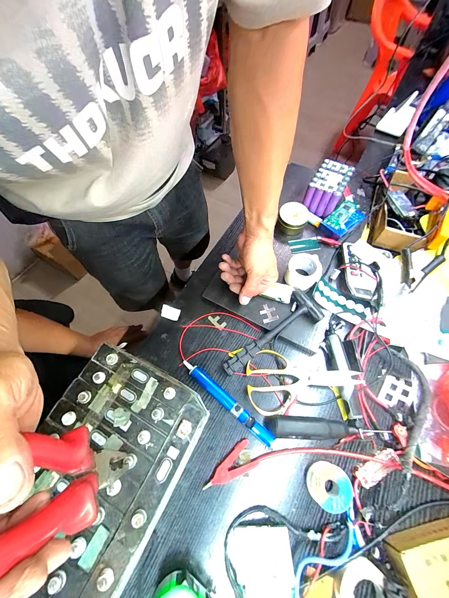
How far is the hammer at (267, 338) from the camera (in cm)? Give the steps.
Edge pixels: (228, 375), (307, 295)
Actual size parallel to the image plane ≈ 20.1 cm
Size in the image = √((307 − 228)² + (375 − 295)²) = 112 px
Focal length ≈ 240 px
Distance from the camera = focal length × actual size / size in the image = 240 × 20.1 / 112 = 43.1 cm
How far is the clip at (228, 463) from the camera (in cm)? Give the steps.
Edge pixels: (247, 439), (202, 489)
Actual size parallel to the image plane ≈ 10.0 cm
Size in the image = √((247 − 202)² + (489 − 439)²) = 67 px
Distance from the camera = focal length × actual size / size in the image = 240 × 10.0 / 67 = 35.8 cm
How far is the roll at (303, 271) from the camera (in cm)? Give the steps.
Edge pixels: (303, 252), (303, 291)
Actual size parallel to the image plane ≈ 7.6 cm
Size in the image = 291 − 252 = 39 px
Distance from the camera = focal length × actual size / size in the image = 240 × 7.6 / 39 = 46.8 cm
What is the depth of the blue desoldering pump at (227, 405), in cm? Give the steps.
Edge pixels: (183, 361), (272, 443)
Actual size parallel to the image plane ≈ 19.8 cm
Size in the image = √((272 − 183)² + (443 − 361)²) = 121 px
Distance from the camera = focal length × actual size / size in the image = 240 × 19.8 / 121 = 39.3 cm
